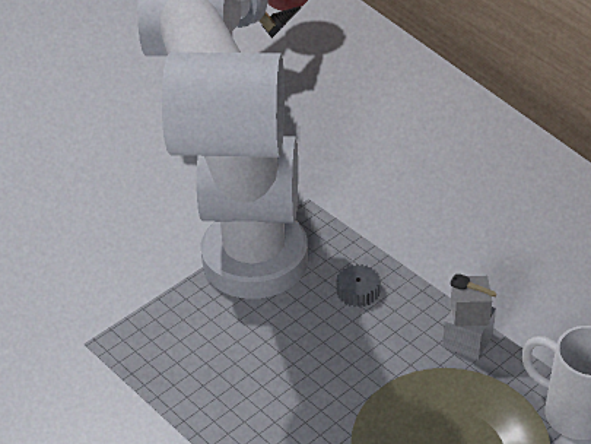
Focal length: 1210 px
The distance of the mug near (574, 392) from point (553, 222) is about 0.33 m.
The depth of the mug near (574, 392) is 1.18 m.
Of point (420, 376) and point (553, 222), the one in front from the camera's view is point (420, 376).
